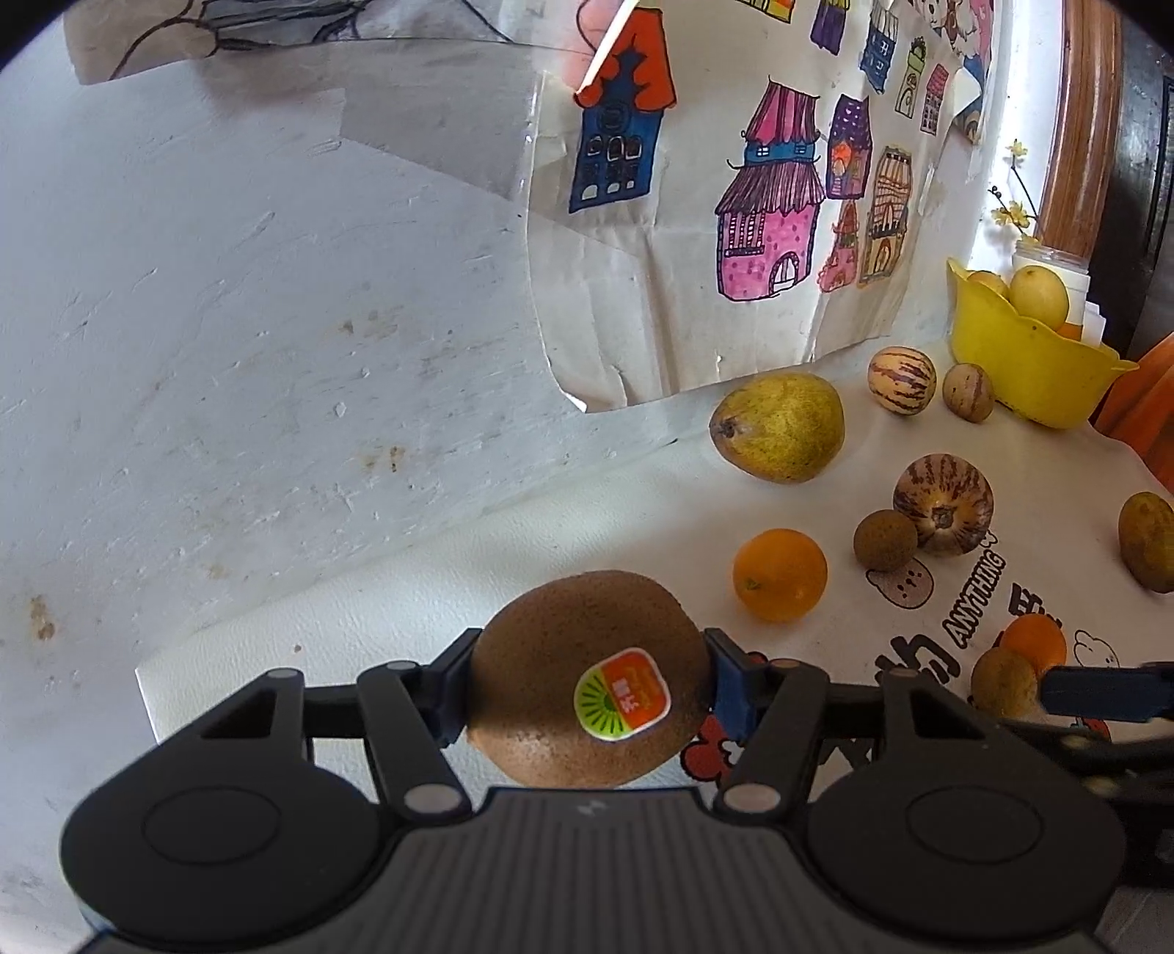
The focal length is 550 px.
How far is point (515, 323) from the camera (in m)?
0.182
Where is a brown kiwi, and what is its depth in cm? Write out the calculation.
Position in the image: (532, 657)
Opposite edges: (469, 679), (712, 679)
Apparent size = 712 - 469 = 243 px
Actual size ≈ 5.4 cm
Distance from the camera = focal length * actual size / apparent size = 550 * 5.4 / 243 = 12.2 cm
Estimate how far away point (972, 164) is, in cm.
34.9
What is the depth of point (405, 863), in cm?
4.8
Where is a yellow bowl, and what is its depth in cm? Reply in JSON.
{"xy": [1049, 379], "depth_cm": 32.9}
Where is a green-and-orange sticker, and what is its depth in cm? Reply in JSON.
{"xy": [621, 697], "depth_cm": 10.6}
